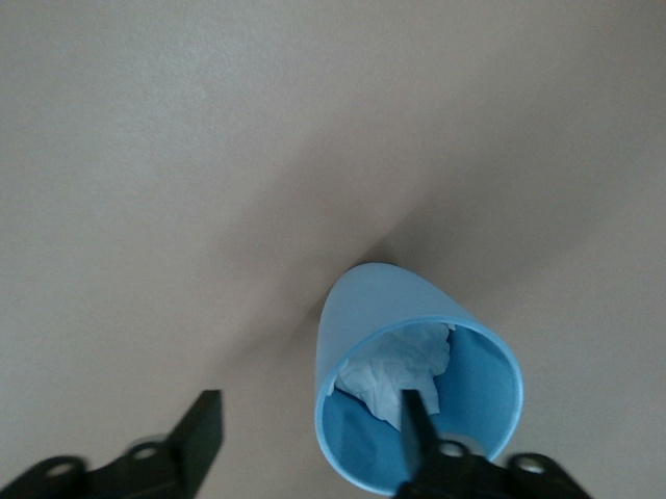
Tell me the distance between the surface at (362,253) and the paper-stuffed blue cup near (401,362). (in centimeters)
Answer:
6.7 centimeters
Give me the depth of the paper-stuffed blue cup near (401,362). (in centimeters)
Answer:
19.7 centimeters
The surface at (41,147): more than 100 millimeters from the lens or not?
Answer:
yes
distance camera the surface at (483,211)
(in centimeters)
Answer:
23.3 centimeters
